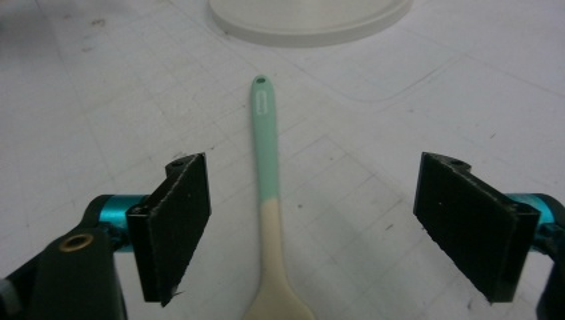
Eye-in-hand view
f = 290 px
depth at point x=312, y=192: 15.2cm
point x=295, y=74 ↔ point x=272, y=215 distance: 11.9cm
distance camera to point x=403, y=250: 12.8cm
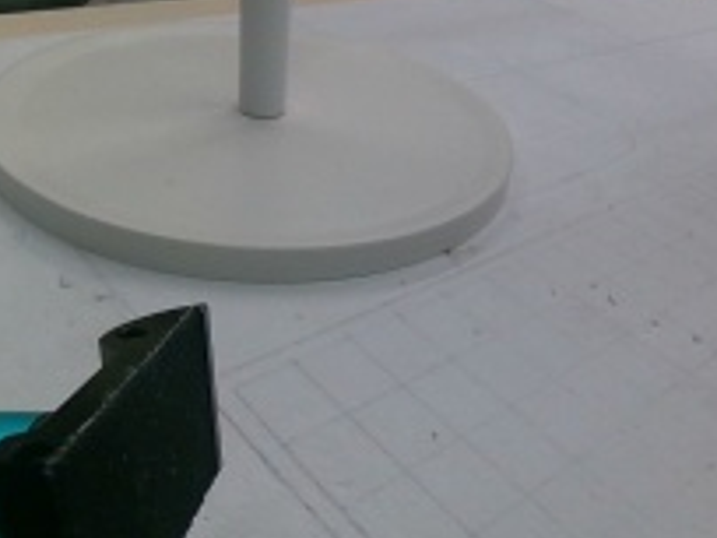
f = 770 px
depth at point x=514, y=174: 34.1cm
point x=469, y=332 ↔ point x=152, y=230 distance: 10.4cm
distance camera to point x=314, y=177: 28.7cm
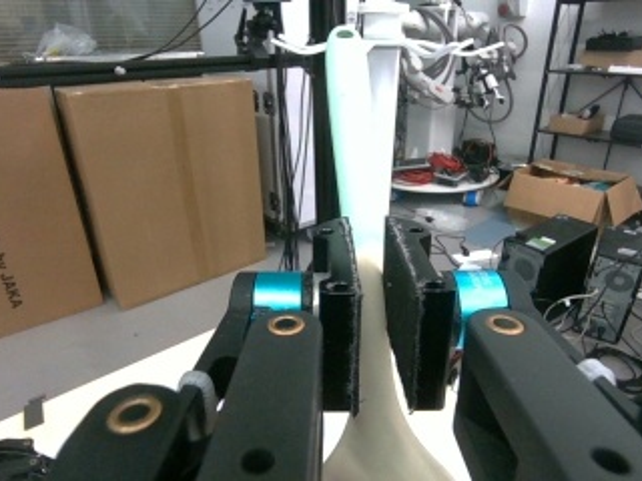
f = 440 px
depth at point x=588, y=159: 272.4cm
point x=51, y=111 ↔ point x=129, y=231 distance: 50.6cm
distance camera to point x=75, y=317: 181.4cm
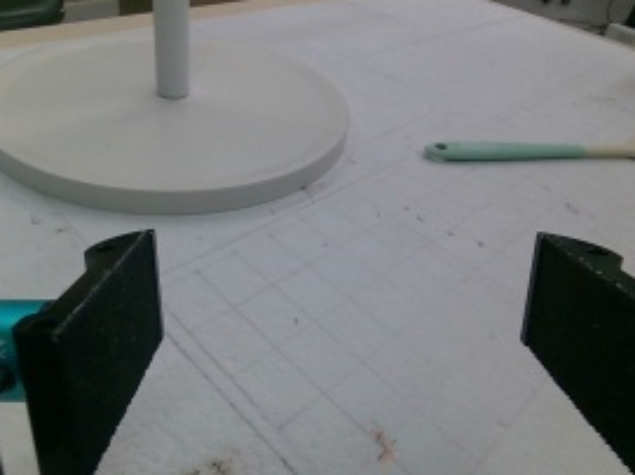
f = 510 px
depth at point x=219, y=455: 14.4cm
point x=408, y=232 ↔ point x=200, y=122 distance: 12.8cm
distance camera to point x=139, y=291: 9.1cm
